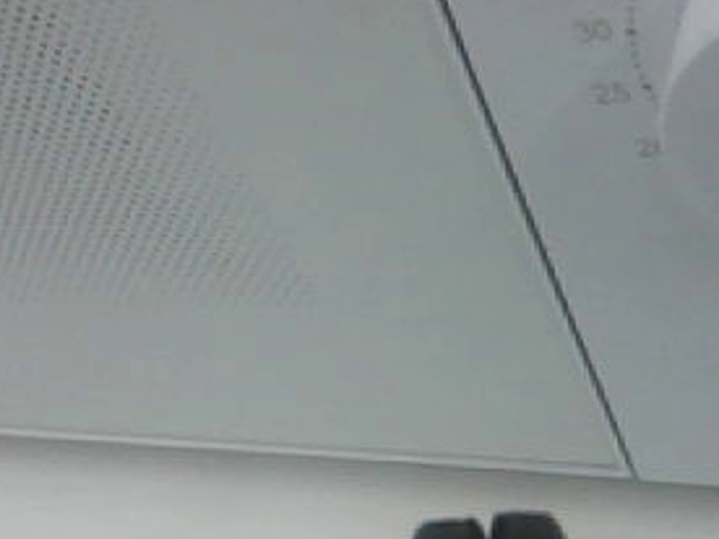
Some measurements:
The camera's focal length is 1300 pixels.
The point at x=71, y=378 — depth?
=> Roughly 25.7 cm from the viewpoint.
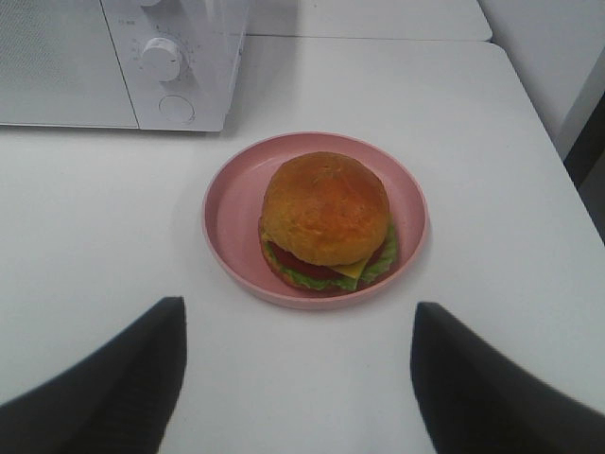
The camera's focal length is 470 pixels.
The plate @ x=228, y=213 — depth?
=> Roughly 44.6 cm from the viewpoint.
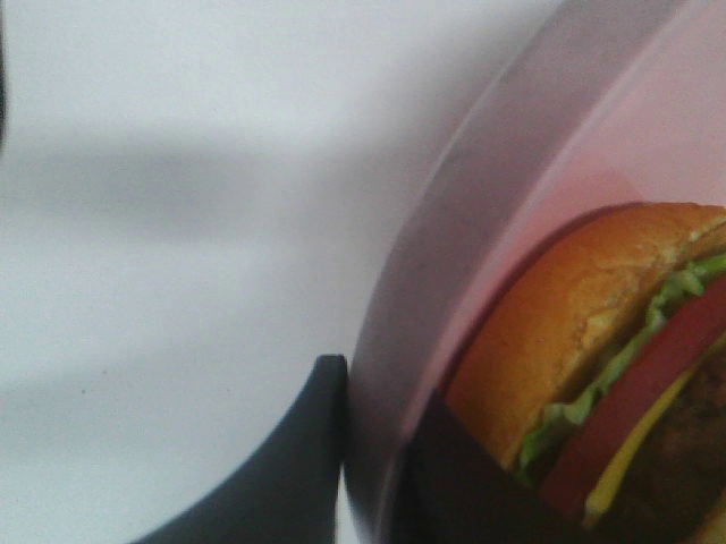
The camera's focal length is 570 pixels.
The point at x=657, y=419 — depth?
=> Roughly 9.2 cm from the viewpoint.
